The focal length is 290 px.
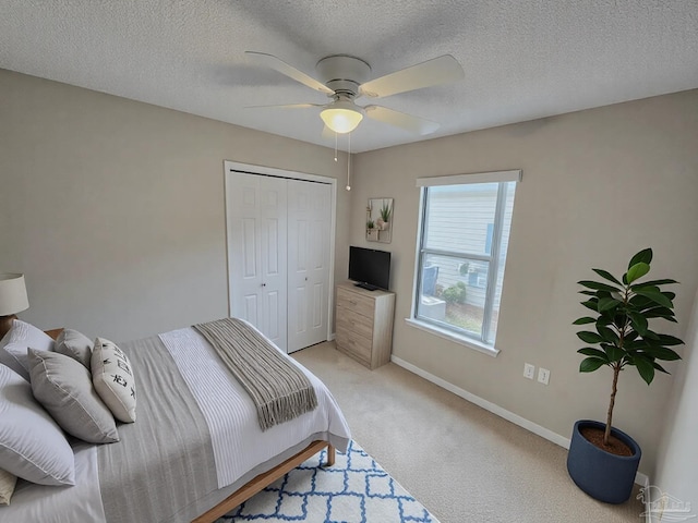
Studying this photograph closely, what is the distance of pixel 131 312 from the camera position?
237 cm

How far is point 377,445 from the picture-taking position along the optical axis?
2150mm

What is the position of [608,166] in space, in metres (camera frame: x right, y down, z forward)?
(1.70, -0.63, 1.91)

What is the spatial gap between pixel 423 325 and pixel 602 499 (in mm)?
1687

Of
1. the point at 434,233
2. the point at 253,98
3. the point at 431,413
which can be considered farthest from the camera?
the point at 434,233

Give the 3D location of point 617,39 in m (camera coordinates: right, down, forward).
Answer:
(1.14, -0.94, 1.23)

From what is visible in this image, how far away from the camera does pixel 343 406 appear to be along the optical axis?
2557 millimetres

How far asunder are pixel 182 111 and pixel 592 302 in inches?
131

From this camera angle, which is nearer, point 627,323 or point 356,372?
point 627,323

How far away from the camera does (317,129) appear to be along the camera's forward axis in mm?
2750

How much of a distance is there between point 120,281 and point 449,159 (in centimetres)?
301

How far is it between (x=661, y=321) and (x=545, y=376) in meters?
0.81

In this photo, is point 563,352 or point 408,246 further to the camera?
point 408,246

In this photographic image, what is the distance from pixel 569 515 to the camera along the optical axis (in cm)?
167

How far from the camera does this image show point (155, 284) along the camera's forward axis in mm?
2459

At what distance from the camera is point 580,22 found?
1143 millimetres

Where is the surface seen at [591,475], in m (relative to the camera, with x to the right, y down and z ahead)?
(1.46, 1.29, 1.75)

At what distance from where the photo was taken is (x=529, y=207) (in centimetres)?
227

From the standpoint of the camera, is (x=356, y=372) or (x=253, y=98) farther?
(x=356, y=372)

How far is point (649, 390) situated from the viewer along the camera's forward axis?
5.98 ft

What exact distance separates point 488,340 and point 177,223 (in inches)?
116

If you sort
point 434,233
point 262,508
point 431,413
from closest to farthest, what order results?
1. point 262,508
2. point 431,413
3. point 434,233

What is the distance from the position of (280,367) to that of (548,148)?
245 centimetres
